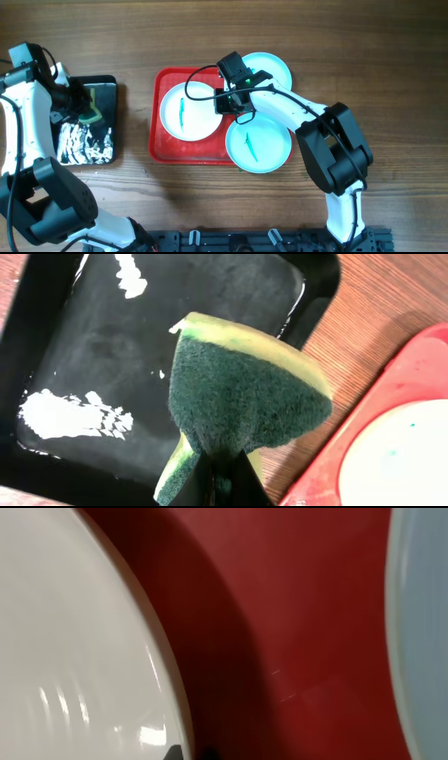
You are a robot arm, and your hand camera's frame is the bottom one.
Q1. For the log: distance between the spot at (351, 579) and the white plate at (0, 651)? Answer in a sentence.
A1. Measured in 3D, the distance from the spot at (351, 579) to the white plate at (0, 651) is 4.0 inches.

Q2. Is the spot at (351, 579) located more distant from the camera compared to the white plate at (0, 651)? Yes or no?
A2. No

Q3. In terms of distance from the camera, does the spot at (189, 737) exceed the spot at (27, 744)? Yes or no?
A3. No

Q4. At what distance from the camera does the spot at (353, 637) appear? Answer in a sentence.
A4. The spot at (353, 637) lies at roughly 3.4 inches from the camera.

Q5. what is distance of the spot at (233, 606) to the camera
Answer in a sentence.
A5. Along the camera's viewing axis, the spot at (233, 606) is 3.7 inches out.

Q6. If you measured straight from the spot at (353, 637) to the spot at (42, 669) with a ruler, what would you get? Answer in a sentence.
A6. The vector from the spot at (353, 637) to the spot at (42, 669) has a length of 3.4 inches.

